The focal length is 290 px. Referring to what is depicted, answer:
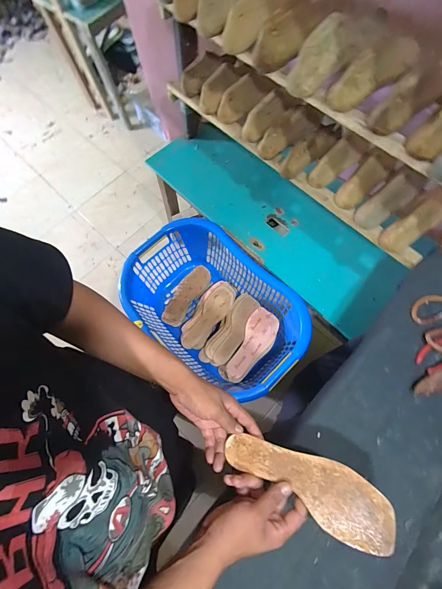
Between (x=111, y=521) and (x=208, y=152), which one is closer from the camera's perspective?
(x=111, y=521)

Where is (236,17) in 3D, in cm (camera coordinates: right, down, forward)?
(3.0, -53.1, 55.1)

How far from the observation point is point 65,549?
0.750ft

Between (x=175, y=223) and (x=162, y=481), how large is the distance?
0.78 metres

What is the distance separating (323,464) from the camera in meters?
0.41

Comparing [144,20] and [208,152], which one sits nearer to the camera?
[144,20]

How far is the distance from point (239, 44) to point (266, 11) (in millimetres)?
76

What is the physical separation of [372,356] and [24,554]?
55.1cm

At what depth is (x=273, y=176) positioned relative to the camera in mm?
1049

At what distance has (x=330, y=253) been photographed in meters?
0.92

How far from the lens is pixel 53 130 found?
6.606 ft

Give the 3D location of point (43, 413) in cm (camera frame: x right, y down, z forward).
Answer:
(-13.6, 9.1, 22.0)

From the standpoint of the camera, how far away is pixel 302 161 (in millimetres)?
721

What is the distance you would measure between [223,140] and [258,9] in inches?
22.89

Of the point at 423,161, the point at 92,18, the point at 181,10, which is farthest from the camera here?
the point at 92,18

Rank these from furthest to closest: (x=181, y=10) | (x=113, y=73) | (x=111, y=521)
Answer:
(x=113, y=73) > (x=181, y=10) > (x=111, y=521)

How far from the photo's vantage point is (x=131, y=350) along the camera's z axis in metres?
0.43

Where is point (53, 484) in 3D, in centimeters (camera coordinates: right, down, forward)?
(-12.1, 13.8, 20.8)

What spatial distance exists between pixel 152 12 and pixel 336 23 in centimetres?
56.4

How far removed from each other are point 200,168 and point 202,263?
362 mm

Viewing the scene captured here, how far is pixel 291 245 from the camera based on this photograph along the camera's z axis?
950mm

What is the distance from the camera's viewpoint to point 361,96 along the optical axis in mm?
515

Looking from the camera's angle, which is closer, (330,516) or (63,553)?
(63,553)
